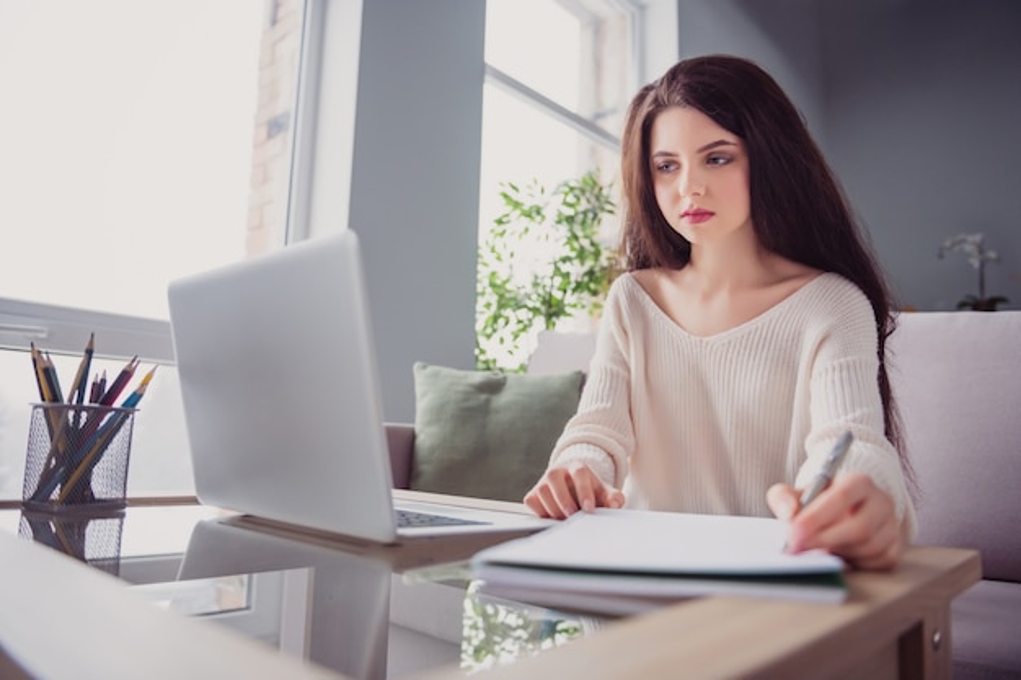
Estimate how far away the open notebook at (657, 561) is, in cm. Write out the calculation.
Opposite edges: (470, 561), (841, 561)
Physical size: about 20.8 cm
Apparent size = 841 - 470 = 371 px
Focal length: about 770 px
Distance from the camera = focal length * physical size / apparent size = 770 * 20.8 / 371 = 43.2 cm
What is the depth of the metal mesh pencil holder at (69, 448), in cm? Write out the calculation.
Opposite edges: (25, 457), (130, 457)
Physical size: about 11.8 cm
Apparent size = 130 - 25 = 105 px
Distance from the camera = focal length * physical size / apparent size = 770 * 11.8 / 105 = 86.5 cm
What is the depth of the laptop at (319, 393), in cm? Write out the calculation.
Opposite edges: (171, 285), (549, 525)
Physical size: about 36.7 cm
Apparent size = sqrt((549 - 171)^2 + (525 - 285)^2) = 448 px
Distance from the camera = focal length * physical size / apparent size = 770 * 36.7 / 448 = 63.1 cm
